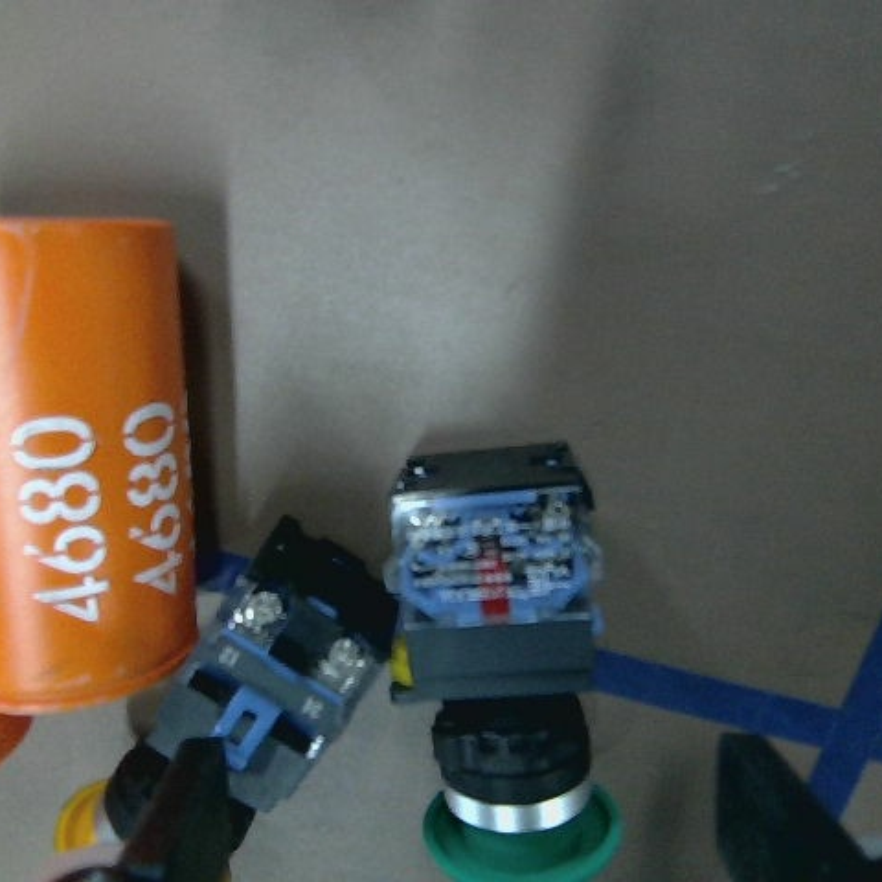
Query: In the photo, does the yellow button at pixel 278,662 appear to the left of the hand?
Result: Yes
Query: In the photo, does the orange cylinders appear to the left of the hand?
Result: Yes
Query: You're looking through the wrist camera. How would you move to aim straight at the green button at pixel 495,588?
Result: Right 0.1 inches; up 1.4 inches
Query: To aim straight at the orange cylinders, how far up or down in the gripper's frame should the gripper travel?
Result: Up 2.3 inches
